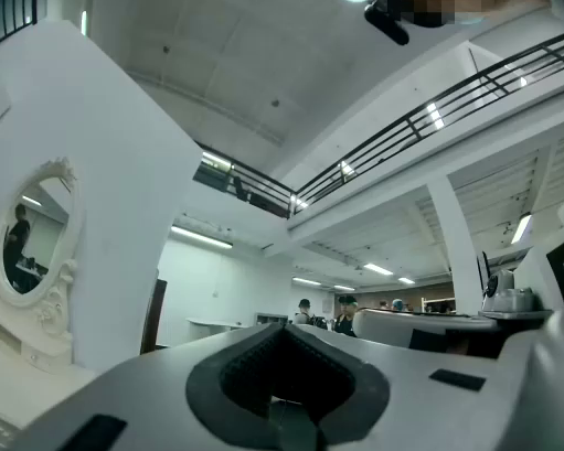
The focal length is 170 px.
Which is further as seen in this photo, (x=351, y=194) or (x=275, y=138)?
(x=275, y=138)

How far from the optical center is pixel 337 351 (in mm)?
61

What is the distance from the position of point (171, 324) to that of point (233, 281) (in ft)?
4.792

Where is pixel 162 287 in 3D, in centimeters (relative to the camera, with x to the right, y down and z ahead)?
(-144.0, 71.9, 166.3)

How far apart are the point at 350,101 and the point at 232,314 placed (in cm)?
530.5

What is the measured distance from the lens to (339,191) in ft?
7.575

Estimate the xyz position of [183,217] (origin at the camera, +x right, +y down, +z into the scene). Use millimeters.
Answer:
(-1865, -174, 2912)

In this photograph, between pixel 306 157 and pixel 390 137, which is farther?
pixel 306 157

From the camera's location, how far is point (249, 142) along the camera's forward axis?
467.3 cm

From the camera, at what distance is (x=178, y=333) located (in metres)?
2.339

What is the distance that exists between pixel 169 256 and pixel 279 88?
429.2 centimetres

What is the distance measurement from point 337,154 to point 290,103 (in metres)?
1.742

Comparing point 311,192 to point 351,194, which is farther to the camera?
point 311,192

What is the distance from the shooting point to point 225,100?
3.614 m

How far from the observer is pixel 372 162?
259.9 centimetres

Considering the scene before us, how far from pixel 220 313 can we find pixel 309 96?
5113mm

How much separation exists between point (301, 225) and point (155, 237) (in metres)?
2.451

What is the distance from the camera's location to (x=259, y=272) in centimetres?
368.3

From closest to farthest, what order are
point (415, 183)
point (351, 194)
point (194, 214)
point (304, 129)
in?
point (415, 183) < point (351, 194) < point (194, 214) < point (304, 129)

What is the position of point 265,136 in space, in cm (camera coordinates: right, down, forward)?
(-45.9, -254.4, 447.5)

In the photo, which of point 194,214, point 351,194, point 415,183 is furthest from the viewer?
point 194,214

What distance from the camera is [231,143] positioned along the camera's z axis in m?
4.712

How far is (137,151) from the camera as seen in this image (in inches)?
27.92
